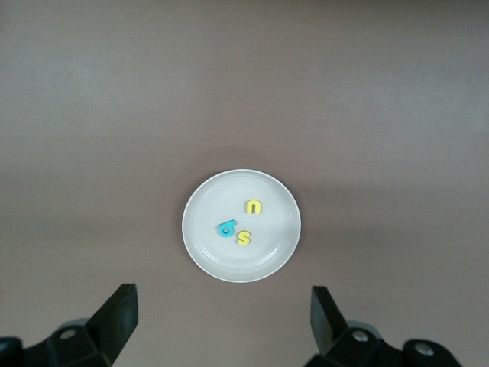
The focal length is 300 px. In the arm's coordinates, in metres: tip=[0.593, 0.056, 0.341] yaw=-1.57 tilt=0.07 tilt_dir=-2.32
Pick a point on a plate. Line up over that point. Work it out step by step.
Plate: pixel (241, 218)
Going straight down, the gripper lands at: (227, 187)
Gap right in the image ≈ 0.024 m
Gap up in the image ≈ -0.054 m
Image right, in the arm's axes = (cos(yaw), sin(yaw)) = (cos(-1.57), sin(-1.57)) = (0.001, -1.000)
Image up, in the arm's axes = (-sin(yaw), cos(yaw)) = (1.000, 0.001)
Move = gap right × image right + gap up × image up = 0.024 × (0.001, -1.000) + (-0.054) × (1.000, 0.001) = (-0.054, -0.024) m
Goal = tip + move = (0.593, 0.056) + (-0.054, -0.024) = (0.539, 0.032) m
Length of the move = √((-0.054)² + (-0.024)²) = 0.059 m
Already lined up (within 0.02 m)? 0.059 ≥ 0.02, so no
